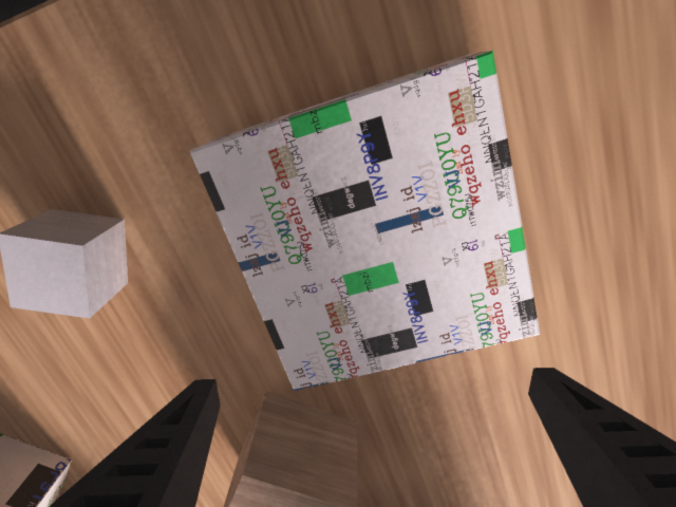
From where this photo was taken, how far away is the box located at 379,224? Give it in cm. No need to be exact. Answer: The box located at 379,224 has a depth from the camera of 14 cm.
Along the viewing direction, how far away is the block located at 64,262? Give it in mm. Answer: The range from the camera to the block located at 64,262 is 154 mm.
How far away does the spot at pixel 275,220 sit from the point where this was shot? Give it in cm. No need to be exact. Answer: The spot at pixel 275,220 is at a depth of 15 cm.
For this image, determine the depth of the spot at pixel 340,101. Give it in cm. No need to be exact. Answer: The depth of the spot at pixel 340,101 is 13 cm.
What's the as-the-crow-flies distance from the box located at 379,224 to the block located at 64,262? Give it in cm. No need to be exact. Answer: Straight-line distance, the box located at 379,224 to the block located at 64,262: 11 cm.
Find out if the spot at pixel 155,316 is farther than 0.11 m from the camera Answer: yes
